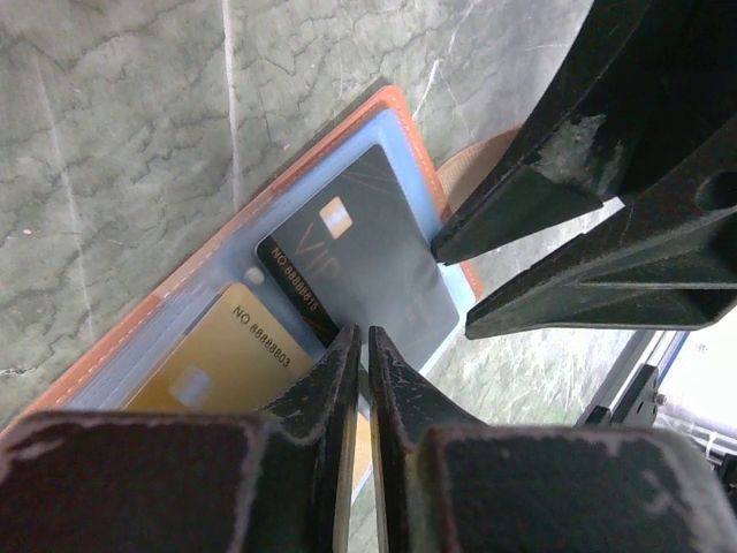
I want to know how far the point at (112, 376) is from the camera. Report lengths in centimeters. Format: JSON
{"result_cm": 11.0}

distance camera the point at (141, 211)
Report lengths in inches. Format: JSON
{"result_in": 4.3}

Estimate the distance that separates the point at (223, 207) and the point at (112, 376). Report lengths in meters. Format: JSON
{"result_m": 0.051}

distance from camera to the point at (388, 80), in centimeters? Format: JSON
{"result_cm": 15.4}

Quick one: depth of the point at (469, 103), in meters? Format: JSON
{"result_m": 0.185}

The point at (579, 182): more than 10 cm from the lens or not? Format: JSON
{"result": true}

